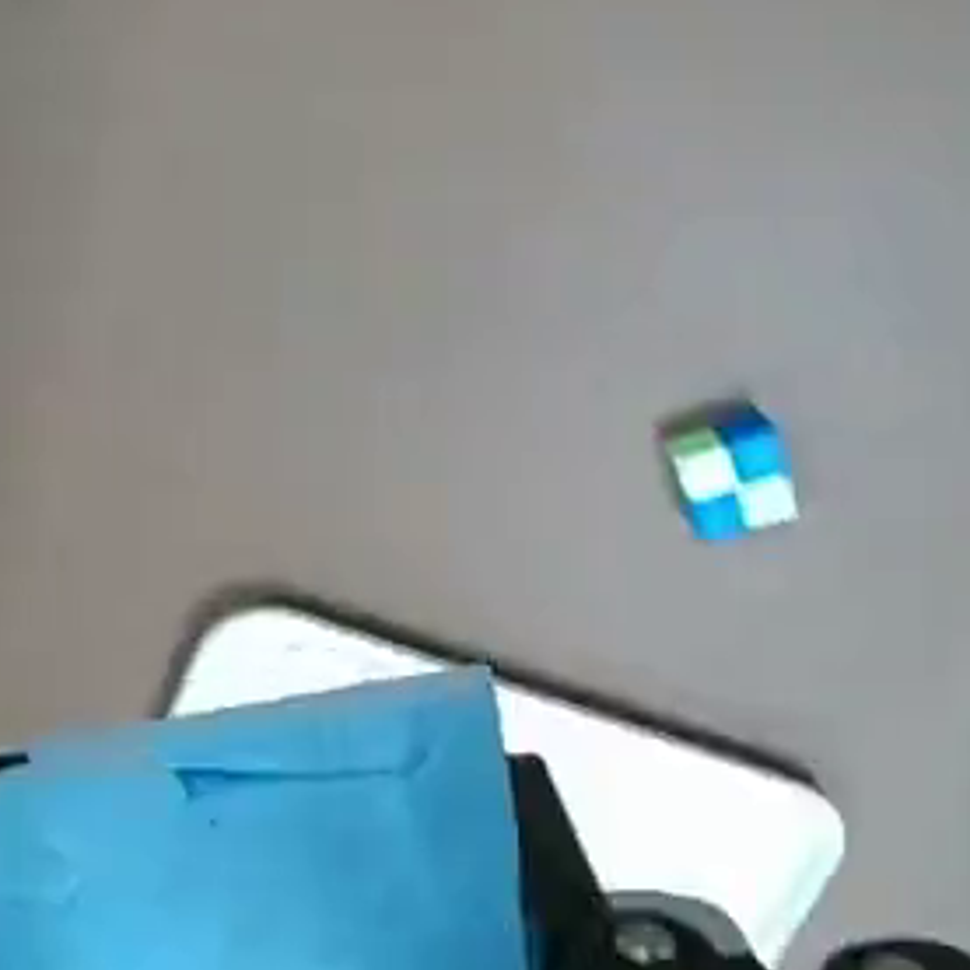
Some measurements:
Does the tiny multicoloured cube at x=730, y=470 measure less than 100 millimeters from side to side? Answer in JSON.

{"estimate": true}

